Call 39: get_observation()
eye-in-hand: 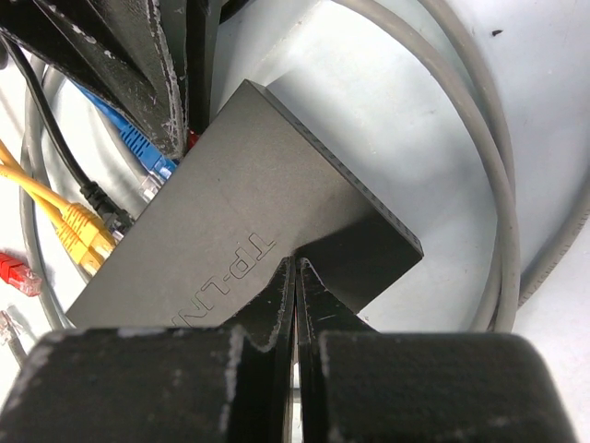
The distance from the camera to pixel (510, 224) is 14.1 cm.
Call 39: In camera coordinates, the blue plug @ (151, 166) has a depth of 17.3 cm.
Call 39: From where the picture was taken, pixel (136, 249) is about 17.5 cm away.
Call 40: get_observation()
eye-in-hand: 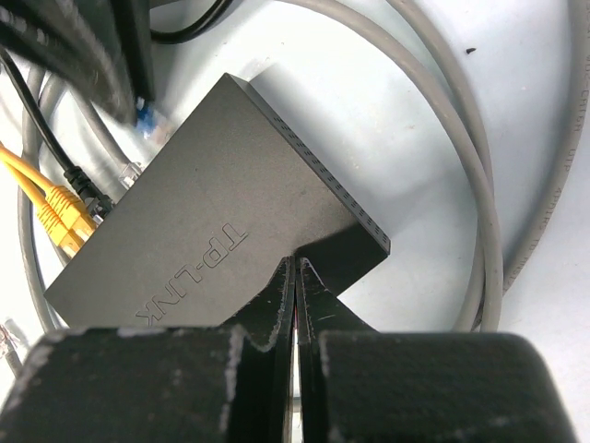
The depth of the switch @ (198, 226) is 16.9 cm.
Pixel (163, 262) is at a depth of 17.8 cm.
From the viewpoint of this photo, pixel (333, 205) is 14.9 cm away.
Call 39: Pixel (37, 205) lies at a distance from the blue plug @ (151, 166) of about 10.4 cm.
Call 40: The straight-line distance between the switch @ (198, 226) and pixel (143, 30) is 8.7 cm.
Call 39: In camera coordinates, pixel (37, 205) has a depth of 22.1 cm.
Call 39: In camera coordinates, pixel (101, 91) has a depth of 14.1 cm.
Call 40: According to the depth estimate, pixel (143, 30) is 15.0 cm from the camera.
